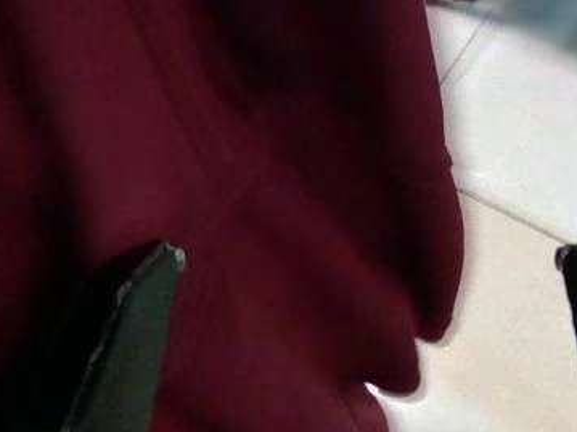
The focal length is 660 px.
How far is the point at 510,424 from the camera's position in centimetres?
75.2

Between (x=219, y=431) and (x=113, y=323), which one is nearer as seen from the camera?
(x=113, y=323)

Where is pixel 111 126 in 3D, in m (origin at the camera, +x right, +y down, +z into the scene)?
(-0.025, -0.013, 0.096)

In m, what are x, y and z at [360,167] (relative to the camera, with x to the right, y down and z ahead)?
(0.016, -0.010, 0.139)

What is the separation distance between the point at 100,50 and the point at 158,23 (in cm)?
1.6

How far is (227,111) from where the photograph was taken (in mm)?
123

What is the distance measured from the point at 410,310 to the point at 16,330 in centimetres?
11.7

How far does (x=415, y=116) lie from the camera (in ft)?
0.415

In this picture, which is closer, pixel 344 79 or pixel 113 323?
pixel 113 323

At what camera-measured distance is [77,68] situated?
88 mm

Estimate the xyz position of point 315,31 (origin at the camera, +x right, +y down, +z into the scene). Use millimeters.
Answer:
(5, -33, 115)

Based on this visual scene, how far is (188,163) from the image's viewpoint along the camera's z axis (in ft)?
0.383

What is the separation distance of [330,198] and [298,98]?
0.090ft

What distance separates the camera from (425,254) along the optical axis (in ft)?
0.535

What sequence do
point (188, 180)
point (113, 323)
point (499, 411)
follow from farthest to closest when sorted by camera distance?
point (499, 411) > point (188, 180) > point (113, 323)

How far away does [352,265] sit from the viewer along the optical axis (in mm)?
158

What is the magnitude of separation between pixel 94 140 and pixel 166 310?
26mm

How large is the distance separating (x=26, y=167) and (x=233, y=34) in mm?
45

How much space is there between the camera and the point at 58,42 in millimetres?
85

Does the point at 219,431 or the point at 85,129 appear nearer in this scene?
the point at 85,129

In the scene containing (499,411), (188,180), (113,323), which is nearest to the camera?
(113,323)

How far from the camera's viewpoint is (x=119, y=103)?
0.316 ft

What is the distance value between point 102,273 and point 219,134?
0.046 m
